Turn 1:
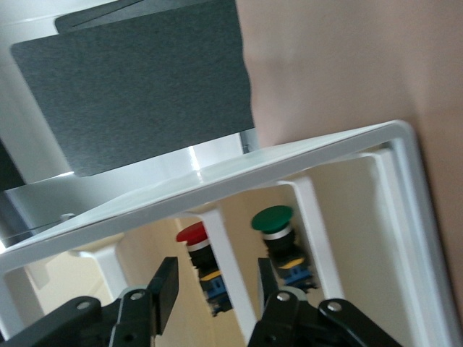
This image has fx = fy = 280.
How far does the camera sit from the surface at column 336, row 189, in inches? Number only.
10.5
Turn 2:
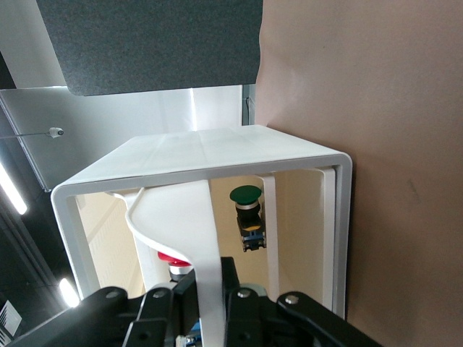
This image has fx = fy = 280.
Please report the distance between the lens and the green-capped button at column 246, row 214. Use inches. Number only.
13.5
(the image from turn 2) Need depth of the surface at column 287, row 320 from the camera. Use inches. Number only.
4.1
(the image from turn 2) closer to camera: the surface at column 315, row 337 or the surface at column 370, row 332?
surface at column 315, row 337
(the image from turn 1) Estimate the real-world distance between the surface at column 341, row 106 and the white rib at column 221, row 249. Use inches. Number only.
7.6
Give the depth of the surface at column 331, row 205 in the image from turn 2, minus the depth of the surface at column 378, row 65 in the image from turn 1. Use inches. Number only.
3.6
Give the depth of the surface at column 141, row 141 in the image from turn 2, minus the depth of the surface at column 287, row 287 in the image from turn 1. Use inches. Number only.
14.6
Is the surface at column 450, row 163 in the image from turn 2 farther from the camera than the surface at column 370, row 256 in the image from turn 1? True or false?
false
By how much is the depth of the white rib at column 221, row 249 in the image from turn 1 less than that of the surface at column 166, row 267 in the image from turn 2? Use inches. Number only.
3.1
